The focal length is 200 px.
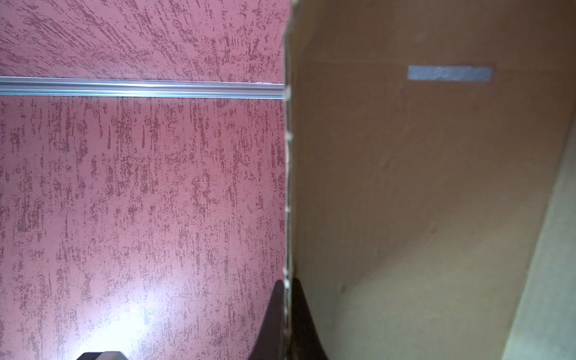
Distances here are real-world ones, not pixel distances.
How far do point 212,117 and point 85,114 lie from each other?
34.1 centimetres

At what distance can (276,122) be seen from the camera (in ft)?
2.248

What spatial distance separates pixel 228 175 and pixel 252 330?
0.459 meters

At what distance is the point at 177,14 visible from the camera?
375mm

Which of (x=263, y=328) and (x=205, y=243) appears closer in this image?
(x=263, y=328)

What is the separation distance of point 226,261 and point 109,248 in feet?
1.049

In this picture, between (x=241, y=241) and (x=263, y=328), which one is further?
(x=241, y=241)

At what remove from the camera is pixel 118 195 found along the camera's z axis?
574 mm

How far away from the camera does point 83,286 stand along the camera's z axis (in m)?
0.543

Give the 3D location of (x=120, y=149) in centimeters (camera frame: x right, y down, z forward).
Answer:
(-47.2, -6.8, 58.3)

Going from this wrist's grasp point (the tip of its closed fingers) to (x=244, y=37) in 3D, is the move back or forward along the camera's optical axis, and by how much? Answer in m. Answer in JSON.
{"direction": "forward", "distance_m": 0.355}

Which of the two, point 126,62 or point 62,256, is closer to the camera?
point 126,62

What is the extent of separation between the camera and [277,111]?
688mm

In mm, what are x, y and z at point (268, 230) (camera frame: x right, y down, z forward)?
(-51, 169, 656)

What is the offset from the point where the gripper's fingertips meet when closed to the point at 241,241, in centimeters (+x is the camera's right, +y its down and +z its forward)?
(-13.4, 14.7, 54.2)

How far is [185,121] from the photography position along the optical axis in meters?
0.625

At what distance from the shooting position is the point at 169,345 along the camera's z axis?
0.577 m

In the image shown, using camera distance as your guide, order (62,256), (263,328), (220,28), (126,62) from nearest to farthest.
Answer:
(263,328) → (220,28) → (126,62) → (62,256)

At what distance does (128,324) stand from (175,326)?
124mm

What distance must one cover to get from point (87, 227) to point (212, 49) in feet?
1.833

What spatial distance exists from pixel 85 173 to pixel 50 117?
0.551ft

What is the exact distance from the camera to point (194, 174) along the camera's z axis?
620 mm

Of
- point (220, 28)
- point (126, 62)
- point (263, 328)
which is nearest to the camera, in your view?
point (263, 328)

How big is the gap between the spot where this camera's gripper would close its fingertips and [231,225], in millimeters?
572

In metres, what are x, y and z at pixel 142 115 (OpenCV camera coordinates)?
(-0.423, -0.165, 0.600)

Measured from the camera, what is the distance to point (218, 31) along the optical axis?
0.426 m

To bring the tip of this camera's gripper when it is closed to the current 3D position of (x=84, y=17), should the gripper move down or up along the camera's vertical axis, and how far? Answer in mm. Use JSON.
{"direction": "up", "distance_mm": 315}
